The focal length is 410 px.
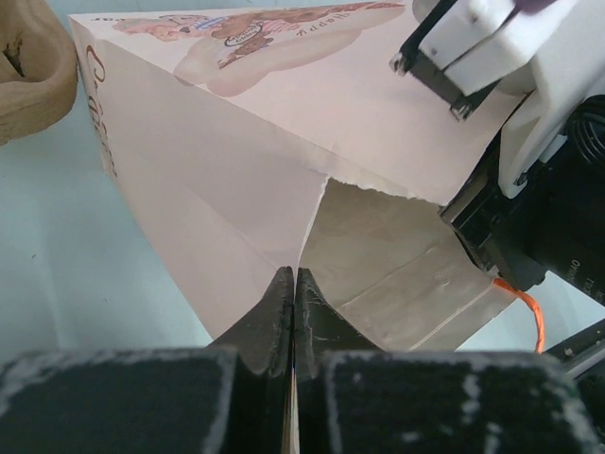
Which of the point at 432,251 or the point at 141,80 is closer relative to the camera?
the point at 141,80

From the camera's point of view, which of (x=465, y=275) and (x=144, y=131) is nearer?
(x=144, y=131)

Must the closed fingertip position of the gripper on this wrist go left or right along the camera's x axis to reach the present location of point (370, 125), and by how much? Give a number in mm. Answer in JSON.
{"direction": "right", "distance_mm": 25}

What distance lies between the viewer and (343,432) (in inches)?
1.15

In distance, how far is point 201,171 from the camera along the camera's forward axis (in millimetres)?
165

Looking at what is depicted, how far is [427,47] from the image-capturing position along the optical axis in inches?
4.08

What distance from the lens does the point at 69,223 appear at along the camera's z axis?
0.293 meters

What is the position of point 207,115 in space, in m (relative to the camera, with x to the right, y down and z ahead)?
(-0.036, -0.042, 0.154)

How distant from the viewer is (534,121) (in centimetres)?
12.3

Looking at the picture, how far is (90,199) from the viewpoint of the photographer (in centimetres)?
30.4

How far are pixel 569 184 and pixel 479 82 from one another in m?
0.061

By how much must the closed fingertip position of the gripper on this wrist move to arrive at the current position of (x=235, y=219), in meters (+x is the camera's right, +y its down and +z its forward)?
(-0.023, -0.021, 0.006)

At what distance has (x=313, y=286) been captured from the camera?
12.2cm

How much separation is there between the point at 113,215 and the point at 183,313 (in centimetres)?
9.3

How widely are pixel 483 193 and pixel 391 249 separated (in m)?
0.096

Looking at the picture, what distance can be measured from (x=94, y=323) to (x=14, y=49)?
19.4 centimetres

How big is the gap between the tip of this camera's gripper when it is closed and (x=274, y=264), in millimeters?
10

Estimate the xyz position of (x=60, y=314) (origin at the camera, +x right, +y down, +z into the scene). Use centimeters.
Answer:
(-16.6, 6.0, 27.4)

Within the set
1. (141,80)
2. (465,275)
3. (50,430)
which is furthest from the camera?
(465,275)

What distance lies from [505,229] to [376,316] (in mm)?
88

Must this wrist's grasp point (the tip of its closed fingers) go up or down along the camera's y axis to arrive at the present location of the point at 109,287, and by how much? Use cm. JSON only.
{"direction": "down", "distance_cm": 2.5}

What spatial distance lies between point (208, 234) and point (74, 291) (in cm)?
17.0

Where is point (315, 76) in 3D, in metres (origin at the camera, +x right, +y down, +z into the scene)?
(0.005, -0.056, 0.151)

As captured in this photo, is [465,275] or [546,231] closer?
[546,231]

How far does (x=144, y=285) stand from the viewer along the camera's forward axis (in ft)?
0.999

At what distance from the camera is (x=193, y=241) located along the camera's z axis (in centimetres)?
17.9

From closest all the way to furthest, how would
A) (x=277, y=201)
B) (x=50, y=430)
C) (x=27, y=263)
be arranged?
(x=50, y=430) → (x=277, y=201) → (x=27, y=263)
